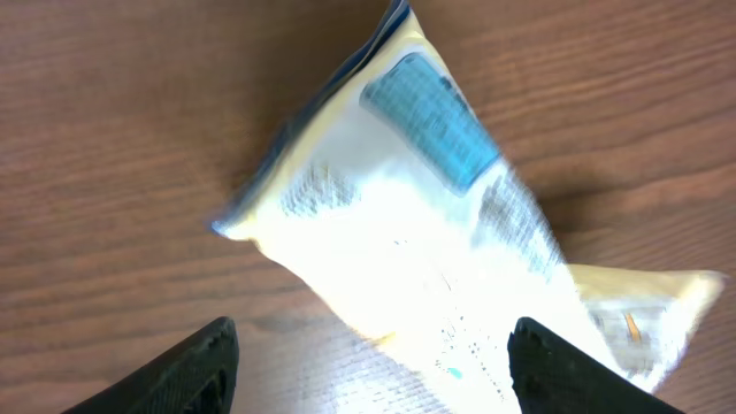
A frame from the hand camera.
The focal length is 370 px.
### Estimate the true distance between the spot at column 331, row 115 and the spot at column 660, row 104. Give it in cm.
20.2 centimetres

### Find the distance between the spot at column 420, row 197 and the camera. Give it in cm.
14.5 centimetres

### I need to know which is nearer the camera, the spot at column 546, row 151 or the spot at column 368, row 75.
the spot at column 368, row 75

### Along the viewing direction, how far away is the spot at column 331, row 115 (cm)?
15.9 centimetres

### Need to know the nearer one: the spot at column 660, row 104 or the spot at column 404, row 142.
the spot at column 404, row 142

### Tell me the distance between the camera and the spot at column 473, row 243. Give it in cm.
14.0 centimetres

